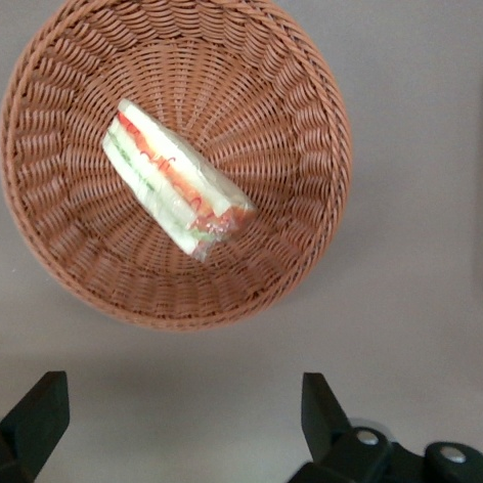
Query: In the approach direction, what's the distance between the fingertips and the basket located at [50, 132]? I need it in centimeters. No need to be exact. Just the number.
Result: 21
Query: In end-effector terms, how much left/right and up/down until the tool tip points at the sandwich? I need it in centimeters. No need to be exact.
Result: left 2, then up 7
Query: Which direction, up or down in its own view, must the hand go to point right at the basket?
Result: up
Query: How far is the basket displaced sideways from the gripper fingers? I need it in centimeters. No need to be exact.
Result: left 14
